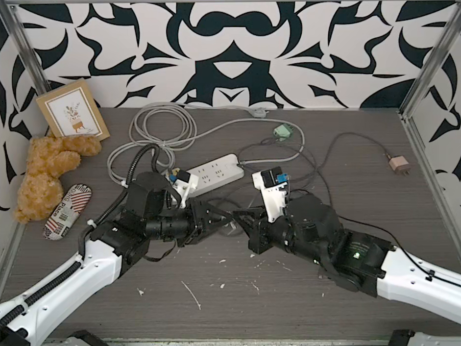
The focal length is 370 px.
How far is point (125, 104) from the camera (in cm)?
124.9
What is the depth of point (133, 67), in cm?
113.7
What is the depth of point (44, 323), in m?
0.450
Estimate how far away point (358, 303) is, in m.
0.852
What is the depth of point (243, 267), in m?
0.901
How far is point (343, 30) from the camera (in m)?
1.053
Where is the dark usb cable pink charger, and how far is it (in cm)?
(321, 158), 111.4 cm
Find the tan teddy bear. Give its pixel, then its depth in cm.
(50, 157), 99.1 cm
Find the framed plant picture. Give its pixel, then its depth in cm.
(72, 110), 107.3 cm
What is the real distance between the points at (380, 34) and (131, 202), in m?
0.860
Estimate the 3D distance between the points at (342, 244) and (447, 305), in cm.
15.9
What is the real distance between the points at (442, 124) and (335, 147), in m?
0.313
